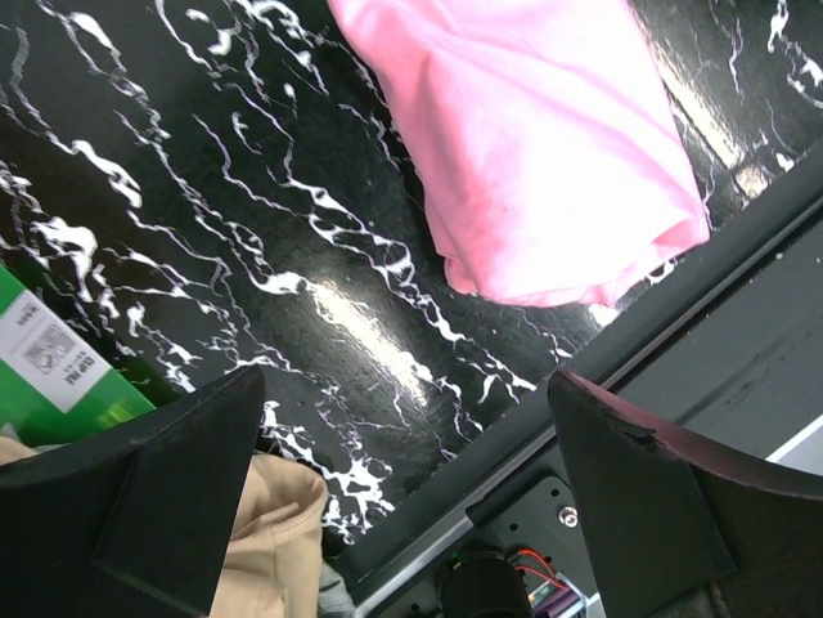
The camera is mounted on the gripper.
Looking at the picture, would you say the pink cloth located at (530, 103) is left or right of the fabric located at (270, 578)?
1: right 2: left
1
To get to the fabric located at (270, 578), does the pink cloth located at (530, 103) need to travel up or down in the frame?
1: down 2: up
1
